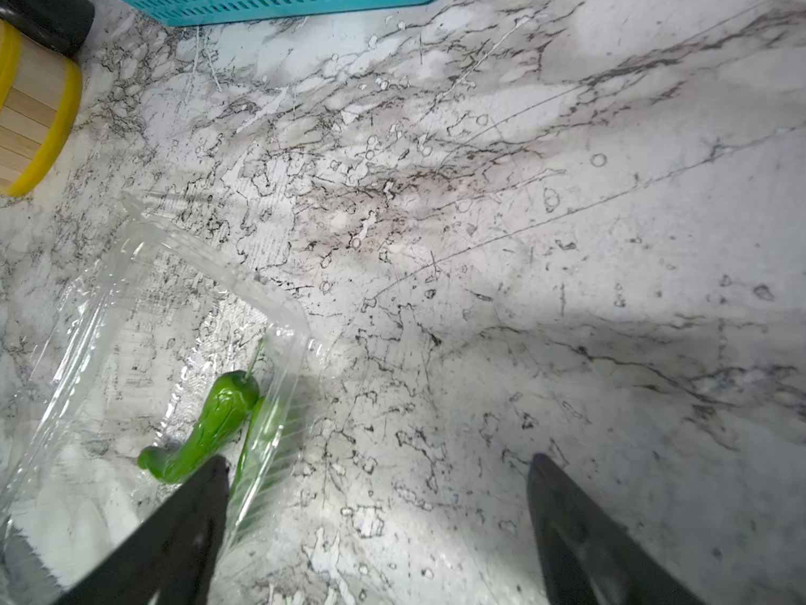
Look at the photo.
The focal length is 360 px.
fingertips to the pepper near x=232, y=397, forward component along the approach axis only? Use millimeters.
61 mm.
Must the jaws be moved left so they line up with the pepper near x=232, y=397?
yes
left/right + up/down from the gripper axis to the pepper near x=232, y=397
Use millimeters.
68 mm left, 33 mm down.
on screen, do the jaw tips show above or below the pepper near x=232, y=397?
Below.
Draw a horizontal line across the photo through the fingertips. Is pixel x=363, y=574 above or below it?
Below.
